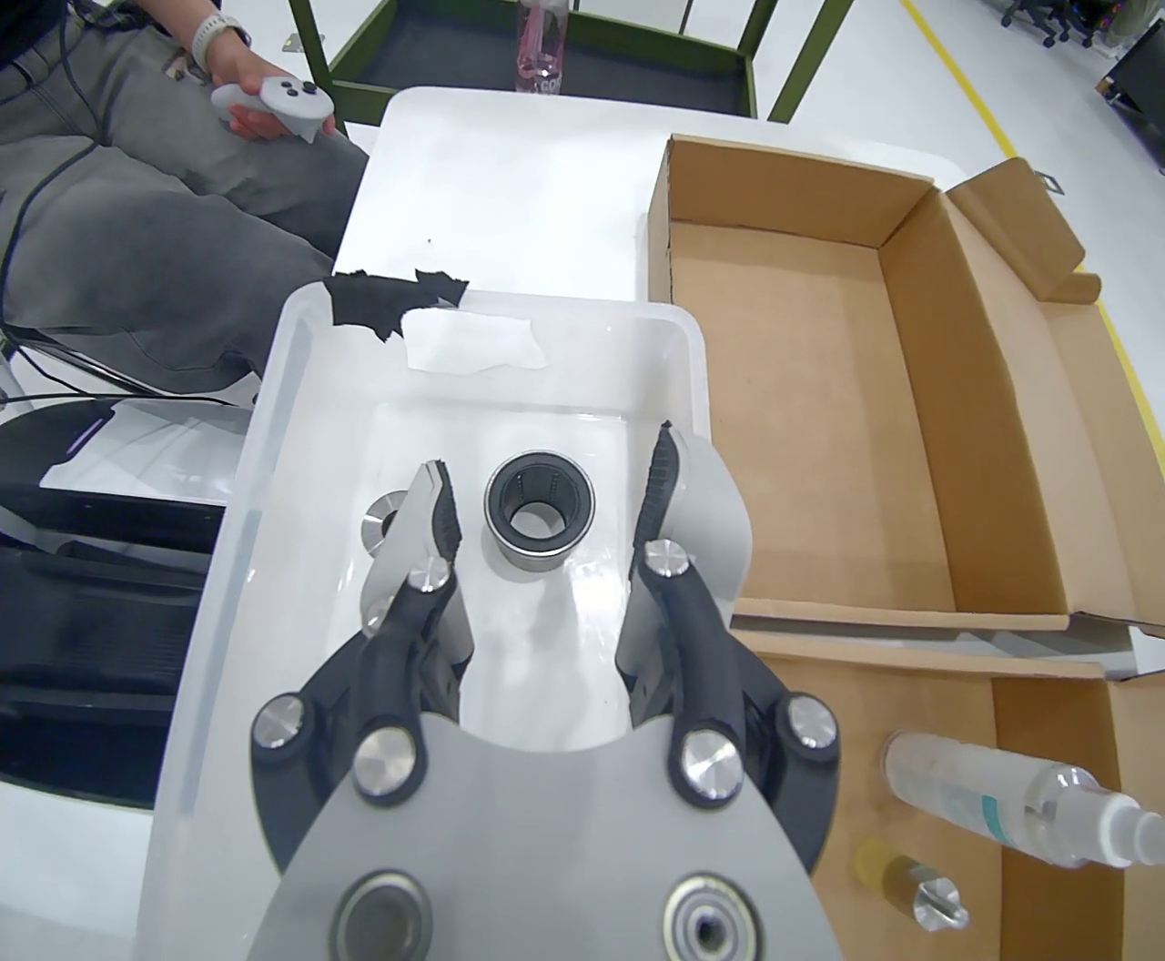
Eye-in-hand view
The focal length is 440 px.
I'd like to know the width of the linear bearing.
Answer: 5.0 cm
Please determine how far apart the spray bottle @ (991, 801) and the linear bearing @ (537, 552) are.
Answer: 22.5 cm
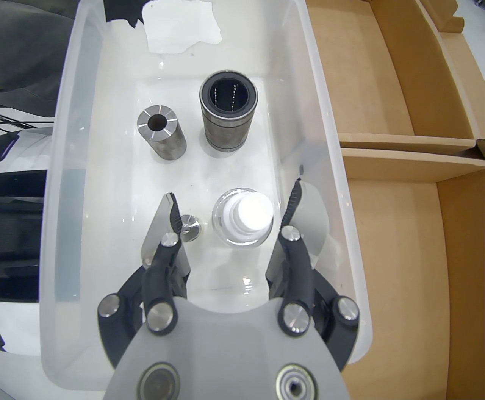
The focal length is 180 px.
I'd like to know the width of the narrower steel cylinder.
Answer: 3.6 cm
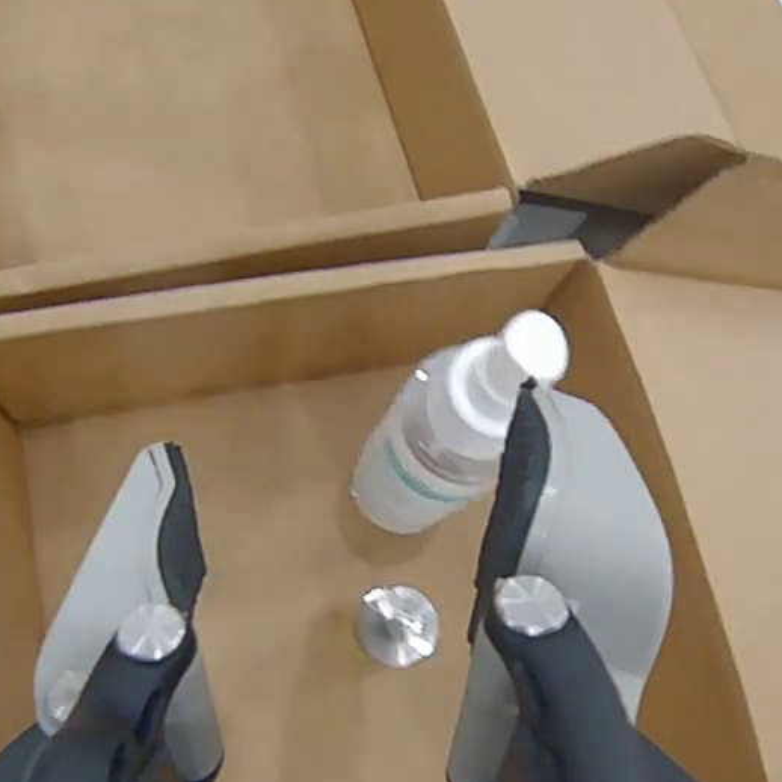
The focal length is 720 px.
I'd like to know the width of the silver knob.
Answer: 2.6 cm
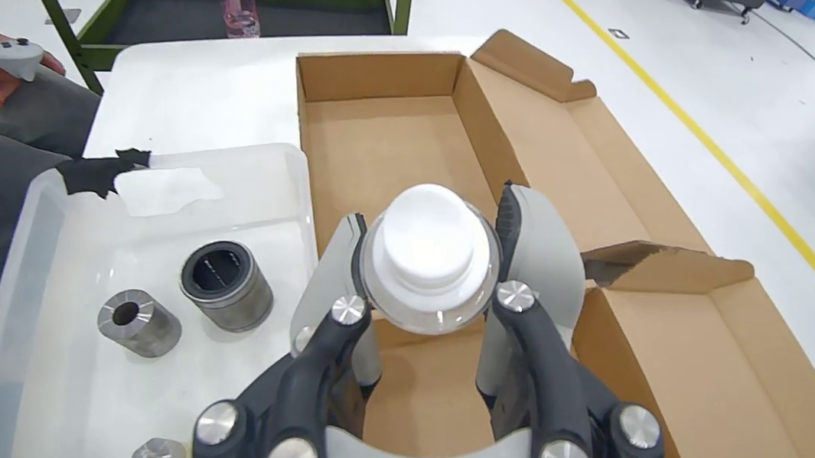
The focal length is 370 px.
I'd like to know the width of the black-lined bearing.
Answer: 5.0 cm
